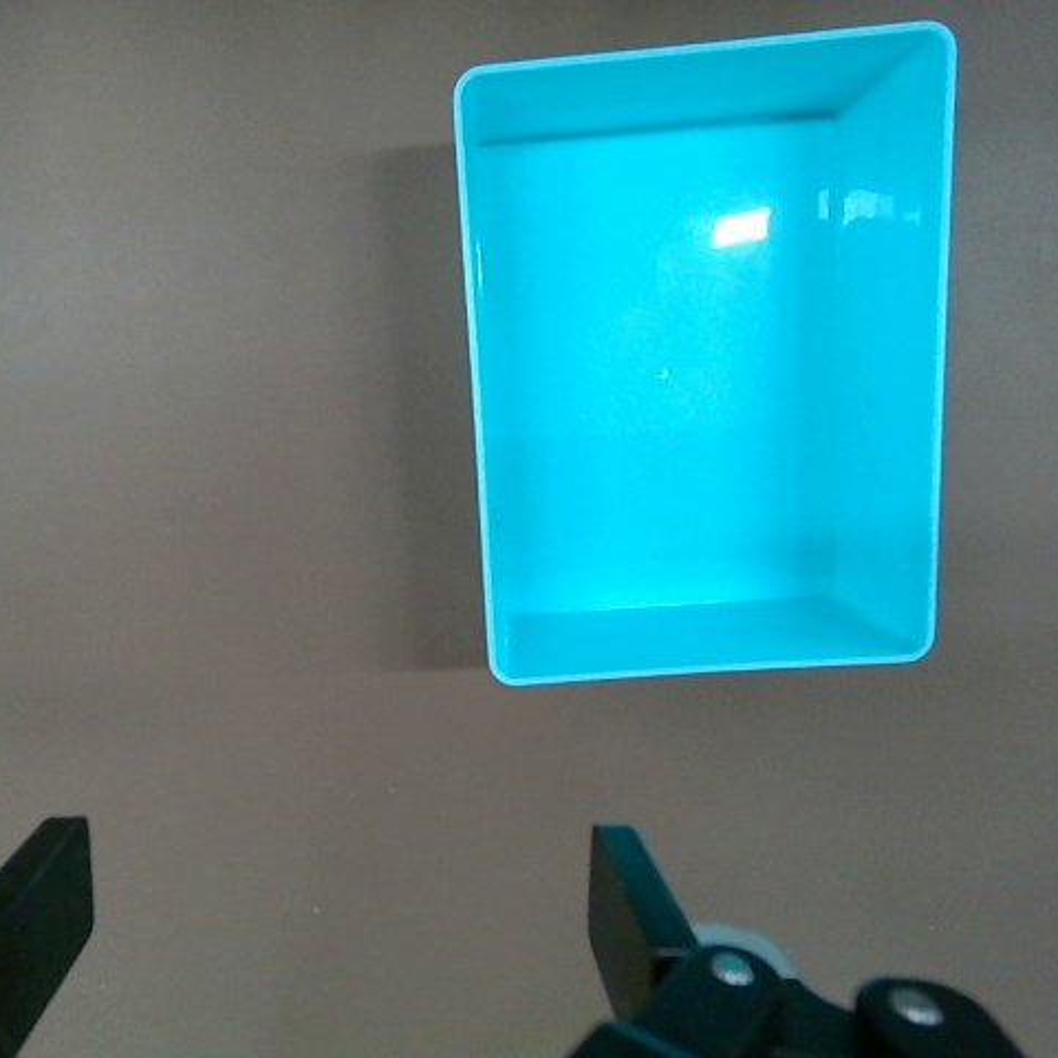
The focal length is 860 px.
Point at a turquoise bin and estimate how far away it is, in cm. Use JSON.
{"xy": [704, 225], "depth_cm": 51.7}
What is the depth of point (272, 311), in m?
0.539
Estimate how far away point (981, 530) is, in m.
0.543
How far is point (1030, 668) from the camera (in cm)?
55.8
